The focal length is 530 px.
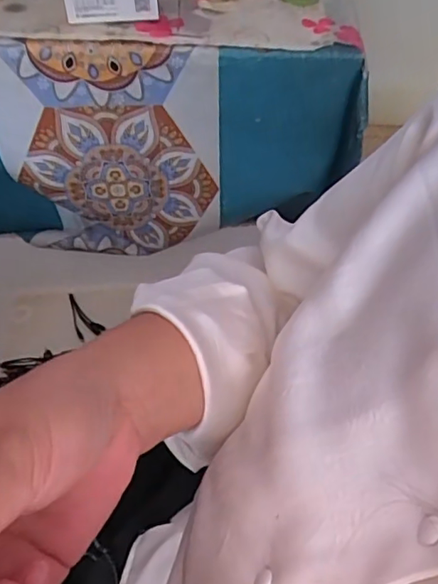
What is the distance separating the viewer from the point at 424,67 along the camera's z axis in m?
1.368

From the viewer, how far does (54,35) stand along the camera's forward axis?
0.699 meters

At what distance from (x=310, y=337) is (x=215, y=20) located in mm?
614

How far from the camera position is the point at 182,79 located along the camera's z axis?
720 mm

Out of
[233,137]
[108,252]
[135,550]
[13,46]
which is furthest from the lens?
[108,252]

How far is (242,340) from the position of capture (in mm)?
305

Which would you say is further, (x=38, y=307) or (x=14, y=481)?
(x=38, y=307)

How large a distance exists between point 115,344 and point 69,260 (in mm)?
769

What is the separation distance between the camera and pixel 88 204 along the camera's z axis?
862 millimetres

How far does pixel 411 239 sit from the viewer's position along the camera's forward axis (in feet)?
0.787

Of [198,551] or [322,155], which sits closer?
[198,551]

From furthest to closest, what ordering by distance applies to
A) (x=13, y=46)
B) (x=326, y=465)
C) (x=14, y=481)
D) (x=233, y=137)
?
(x=233, y=137), (x=13, y=46), (x=326, y=465), (x=14, y=481)

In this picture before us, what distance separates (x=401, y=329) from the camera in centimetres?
22.9

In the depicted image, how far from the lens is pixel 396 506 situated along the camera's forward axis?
20.2 cm

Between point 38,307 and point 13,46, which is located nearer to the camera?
point 13,46

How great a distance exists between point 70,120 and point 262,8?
31.9 centimetres

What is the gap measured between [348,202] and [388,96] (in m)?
1.193

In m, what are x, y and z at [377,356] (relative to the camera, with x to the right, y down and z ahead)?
(0.071, 0.029, 0.235)

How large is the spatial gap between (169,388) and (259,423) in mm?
48

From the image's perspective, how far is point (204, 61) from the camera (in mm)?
700

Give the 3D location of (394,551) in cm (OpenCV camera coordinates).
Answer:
(6.4, 9.4, 19.3)

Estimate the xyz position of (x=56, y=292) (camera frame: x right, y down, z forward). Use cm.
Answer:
(-31.1, 0.0, 105.2)
